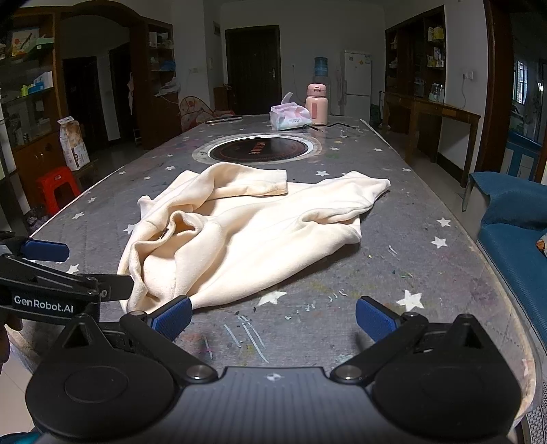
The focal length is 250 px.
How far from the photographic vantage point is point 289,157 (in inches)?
20.18

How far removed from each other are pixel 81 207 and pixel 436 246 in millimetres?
563

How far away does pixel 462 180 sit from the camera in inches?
79.27

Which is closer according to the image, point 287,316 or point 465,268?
point 287,316

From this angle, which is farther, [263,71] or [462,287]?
[263,71]

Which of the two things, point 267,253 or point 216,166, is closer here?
point 267,253

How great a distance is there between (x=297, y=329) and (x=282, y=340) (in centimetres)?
1.4

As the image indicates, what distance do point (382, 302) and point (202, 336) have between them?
5.69 inches

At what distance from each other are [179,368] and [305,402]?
3.3cm

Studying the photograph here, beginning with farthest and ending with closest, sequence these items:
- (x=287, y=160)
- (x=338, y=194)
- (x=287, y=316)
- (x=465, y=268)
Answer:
(x=287, y=160)
(x=338, y=194)
(x=465, y=268)
(x=287, y=316)

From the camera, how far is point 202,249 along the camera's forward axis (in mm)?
202

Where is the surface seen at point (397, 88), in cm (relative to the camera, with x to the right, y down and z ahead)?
(215.5, -258.8, 348.1)

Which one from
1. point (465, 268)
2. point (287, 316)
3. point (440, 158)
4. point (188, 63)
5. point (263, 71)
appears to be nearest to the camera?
point (287, 316)

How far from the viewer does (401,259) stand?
234mm

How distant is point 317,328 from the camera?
0.18m

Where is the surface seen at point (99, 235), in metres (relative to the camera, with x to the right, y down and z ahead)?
(-0.239, -0.003, 0.292)

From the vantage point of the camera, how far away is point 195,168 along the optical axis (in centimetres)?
48.2

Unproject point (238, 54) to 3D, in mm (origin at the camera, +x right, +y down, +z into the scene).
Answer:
(-656, -3477, 3887)

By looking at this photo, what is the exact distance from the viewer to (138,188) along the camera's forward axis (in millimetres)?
416

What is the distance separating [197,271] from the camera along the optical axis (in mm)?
193

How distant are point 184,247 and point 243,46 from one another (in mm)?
5126

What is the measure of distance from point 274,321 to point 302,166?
33.6 centimetres

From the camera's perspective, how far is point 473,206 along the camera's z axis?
91.9cm
